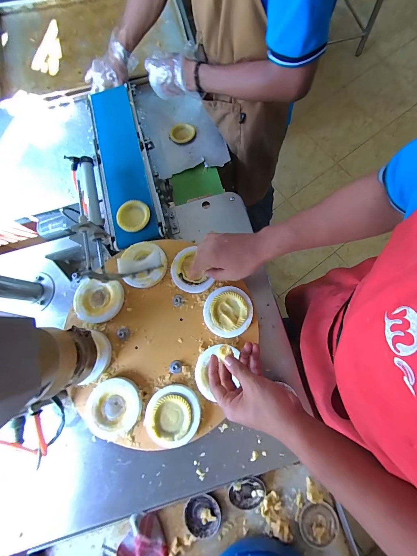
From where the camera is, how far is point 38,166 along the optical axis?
818 mm

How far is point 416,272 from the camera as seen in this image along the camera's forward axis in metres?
0.21

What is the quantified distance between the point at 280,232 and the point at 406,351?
9.94 inches

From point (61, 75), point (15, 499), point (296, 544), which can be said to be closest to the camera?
point (296, 544)

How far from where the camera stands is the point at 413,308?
0.20 metres

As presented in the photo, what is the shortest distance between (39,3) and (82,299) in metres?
1.00

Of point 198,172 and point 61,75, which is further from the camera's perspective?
point 61,75

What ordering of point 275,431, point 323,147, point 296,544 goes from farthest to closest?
point 323,147, point 296,544, point 275,431

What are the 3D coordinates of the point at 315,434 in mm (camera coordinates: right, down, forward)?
(138, 194, 349)

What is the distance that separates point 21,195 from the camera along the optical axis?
81.6cm

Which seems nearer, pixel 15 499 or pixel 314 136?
pixel 15 499

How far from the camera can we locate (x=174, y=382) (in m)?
0.55

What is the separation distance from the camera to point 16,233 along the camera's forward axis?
0.84 metres

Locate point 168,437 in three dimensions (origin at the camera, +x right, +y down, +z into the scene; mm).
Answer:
(-66, 276, 520)

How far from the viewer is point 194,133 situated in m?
0.74

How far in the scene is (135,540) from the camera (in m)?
0.59

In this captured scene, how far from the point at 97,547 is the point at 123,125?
0.92 m

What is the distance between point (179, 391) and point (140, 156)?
1.784ft

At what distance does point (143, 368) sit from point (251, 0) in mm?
680

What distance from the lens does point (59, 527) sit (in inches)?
23.04

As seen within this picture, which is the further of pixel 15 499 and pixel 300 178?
pixel 300 178

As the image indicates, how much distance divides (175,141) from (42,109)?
0.44 m

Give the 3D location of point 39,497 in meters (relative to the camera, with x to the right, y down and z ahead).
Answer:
(-0.320, 0.414, 0.608)
